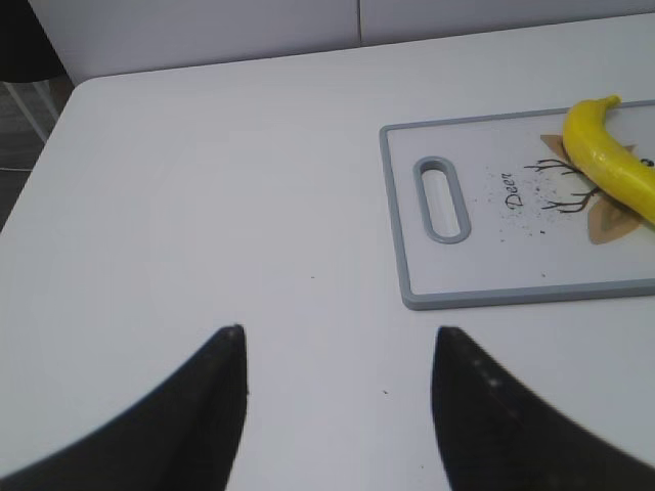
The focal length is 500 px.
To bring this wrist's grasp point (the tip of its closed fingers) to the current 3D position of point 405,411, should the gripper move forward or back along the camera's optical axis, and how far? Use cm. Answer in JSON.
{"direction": "forward", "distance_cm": 22.7}

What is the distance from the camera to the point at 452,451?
104 millimetres

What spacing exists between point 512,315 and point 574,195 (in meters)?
0.140

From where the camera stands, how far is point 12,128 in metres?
1.833

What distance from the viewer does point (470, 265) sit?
0.415 m

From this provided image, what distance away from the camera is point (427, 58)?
63.3 cm

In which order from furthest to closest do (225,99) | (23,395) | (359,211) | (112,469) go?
(225,99), (359,211), (23,395), (112,469)

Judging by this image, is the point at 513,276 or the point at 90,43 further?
the point at 90,43

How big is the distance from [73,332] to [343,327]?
8.80 inches

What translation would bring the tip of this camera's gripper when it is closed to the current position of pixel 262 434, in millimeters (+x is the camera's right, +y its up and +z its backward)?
(-49, -108, -227)

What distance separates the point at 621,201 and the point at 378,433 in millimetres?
280

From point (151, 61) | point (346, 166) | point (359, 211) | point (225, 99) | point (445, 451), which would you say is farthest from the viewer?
point (151, 61)

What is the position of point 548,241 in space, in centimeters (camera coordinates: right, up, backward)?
(18.2, -1.0, -42.2)

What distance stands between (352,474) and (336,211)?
0.763 ft

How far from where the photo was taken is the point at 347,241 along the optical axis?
1.480ft

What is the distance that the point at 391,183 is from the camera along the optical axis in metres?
0.488

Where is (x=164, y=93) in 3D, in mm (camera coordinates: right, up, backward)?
(-212, 174, -645)

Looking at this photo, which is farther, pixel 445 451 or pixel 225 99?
pixel 225 99

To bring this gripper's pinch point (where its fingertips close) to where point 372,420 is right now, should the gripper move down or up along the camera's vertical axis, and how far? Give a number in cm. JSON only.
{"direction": "down", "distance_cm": 9.8}

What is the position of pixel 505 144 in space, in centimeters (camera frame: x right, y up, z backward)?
(17.5, 8.6, -50.7)

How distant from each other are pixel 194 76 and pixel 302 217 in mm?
307

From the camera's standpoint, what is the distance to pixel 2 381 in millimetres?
395

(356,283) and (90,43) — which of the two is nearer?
(356,283)

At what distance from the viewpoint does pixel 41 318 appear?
431 mm

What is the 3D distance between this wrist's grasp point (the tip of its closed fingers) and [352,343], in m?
0.271

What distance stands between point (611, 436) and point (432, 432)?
113mm

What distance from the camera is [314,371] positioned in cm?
37.3
